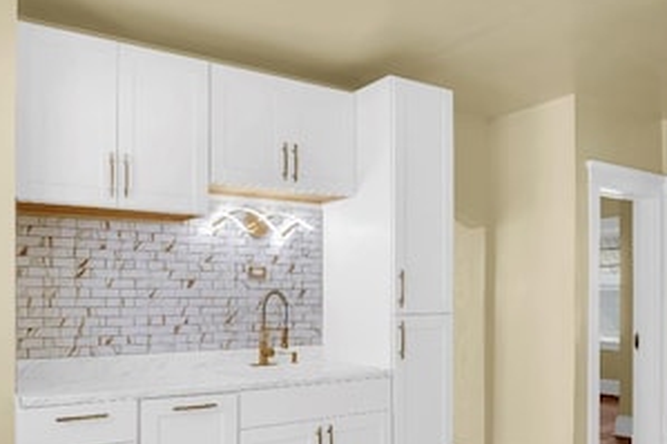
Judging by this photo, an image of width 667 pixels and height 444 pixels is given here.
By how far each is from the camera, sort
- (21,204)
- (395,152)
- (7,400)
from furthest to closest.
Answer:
(395,152)
(21,204)
(7,400)

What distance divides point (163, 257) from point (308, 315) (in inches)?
41.5

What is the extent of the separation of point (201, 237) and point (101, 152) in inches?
32.8

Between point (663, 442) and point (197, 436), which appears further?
point (663, 442)

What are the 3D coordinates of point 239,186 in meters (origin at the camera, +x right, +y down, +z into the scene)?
(-0.52, -0.17, 3.36)

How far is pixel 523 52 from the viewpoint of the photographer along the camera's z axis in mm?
3872

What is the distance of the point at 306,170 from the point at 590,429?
2682 mm

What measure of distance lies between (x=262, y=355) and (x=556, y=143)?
8.57 ft

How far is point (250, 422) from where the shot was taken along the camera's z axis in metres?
2.84

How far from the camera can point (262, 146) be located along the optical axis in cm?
342

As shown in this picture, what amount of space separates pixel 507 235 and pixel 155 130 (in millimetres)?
2933

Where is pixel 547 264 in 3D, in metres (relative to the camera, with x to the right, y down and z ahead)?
(1.47, 0.33, 4.59)

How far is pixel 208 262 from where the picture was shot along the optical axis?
11.5 ft

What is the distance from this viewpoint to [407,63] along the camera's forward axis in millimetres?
3993

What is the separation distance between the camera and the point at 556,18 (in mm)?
3466

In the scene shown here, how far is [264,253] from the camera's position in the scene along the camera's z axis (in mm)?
3763

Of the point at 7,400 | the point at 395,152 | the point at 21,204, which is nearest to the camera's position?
the point at 7,400

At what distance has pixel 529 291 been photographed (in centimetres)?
470

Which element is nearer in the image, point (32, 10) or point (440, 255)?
point (32, 10)

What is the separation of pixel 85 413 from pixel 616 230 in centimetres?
719

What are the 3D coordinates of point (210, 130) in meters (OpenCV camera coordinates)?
(-0.65, -0.45, 3.24)

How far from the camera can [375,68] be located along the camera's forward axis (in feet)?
13.3

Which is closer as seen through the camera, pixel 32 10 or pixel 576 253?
pixel 32 10
